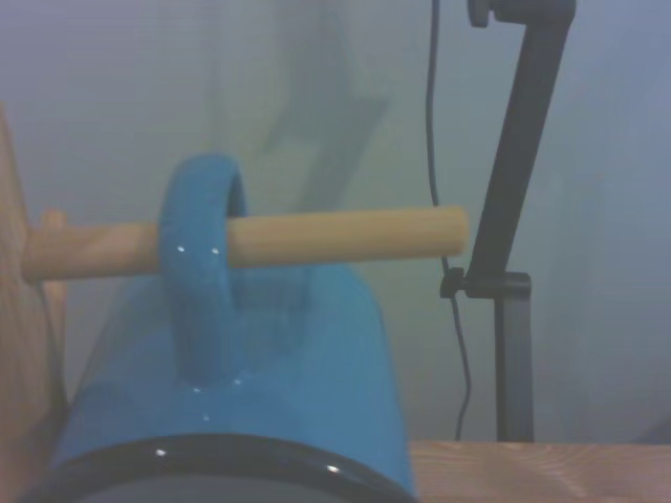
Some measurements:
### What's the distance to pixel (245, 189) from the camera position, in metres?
approximately 0.669 metres

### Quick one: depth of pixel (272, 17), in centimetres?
approximately 57.0 centimetres

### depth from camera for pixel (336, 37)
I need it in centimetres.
approximately 58.4 centimetres

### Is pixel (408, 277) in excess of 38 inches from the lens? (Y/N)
N

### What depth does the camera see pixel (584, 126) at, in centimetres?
approximately 66.8 centimetres

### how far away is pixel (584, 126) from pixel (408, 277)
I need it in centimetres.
approximately 24.8 centimetres

